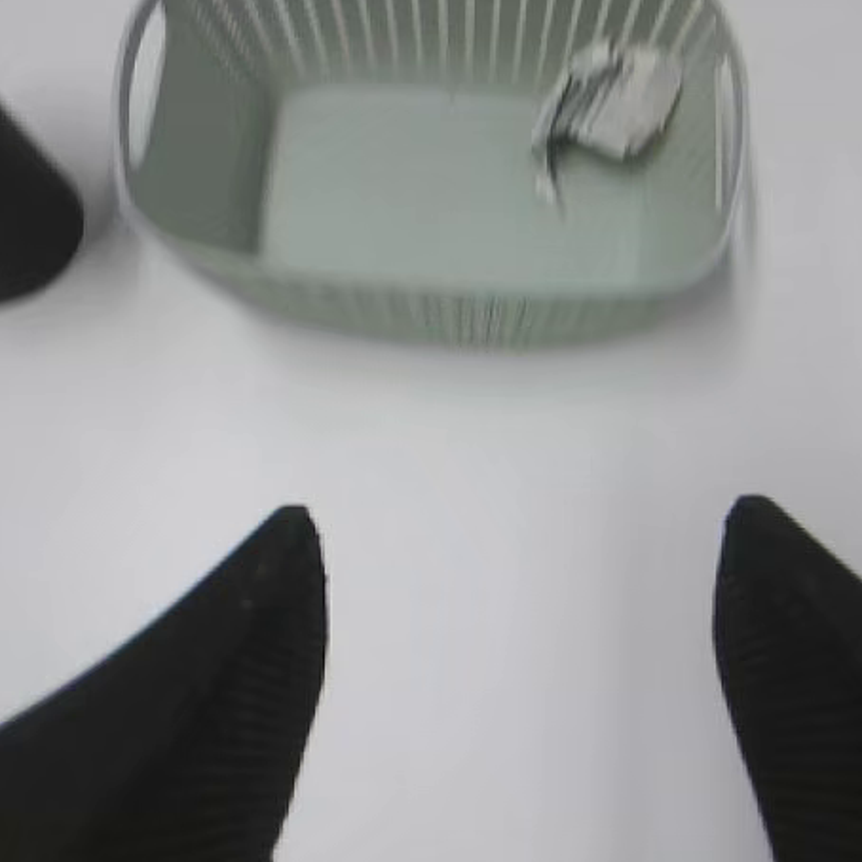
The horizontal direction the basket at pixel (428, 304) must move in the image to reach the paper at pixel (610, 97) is right.
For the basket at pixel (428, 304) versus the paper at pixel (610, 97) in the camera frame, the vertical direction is down.
